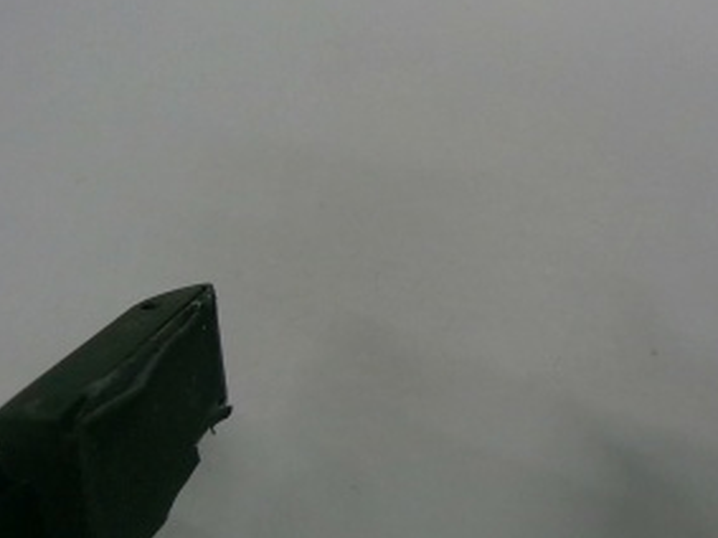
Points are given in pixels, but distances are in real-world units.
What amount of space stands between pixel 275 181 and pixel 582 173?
0.085 meters

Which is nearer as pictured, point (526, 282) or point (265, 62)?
point (526, 282)

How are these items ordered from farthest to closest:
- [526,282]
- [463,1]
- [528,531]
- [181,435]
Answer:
1. [463,1]
2. [526,282]
3. [528,531]
4. [181,435]

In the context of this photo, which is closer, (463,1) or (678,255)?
(678,255)

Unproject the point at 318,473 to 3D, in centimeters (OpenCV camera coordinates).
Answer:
(-0.8, 4.1, 11.1)

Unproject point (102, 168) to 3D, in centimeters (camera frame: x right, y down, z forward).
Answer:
(-6.8, -2.7, 15.7)

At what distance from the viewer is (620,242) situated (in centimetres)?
13.7

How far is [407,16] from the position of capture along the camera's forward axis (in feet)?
0.628

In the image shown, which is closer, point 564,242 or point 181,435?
point 181,435

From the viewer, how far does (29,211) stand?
0.151m

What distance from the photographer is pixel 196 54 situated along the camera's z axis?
0.183 meters

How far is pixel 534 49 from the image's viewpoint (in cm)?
18.1

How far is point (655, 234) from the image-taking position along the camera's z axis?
0.138 meters

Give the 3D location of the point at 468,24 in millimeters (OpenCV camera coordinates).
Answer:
(38, -85, 189)

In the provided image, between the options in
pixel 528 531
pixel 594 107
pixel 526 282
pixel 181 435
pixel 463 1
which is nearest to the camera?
pixel 181 435

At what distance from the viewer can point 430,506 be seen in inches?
4.15

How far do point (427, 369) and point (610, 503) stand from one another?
0.151 ft

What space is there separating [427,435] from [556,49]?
13.9 centimetres

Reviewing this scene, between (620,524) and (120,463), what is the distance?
9.0cm

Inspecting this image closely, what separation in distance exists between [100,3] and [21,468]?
18.5cm

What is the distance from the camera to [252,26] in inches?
7.51

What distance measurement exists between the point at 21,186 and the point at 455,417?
127 mm

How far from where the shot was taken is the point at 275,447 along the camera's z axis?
0.114 m
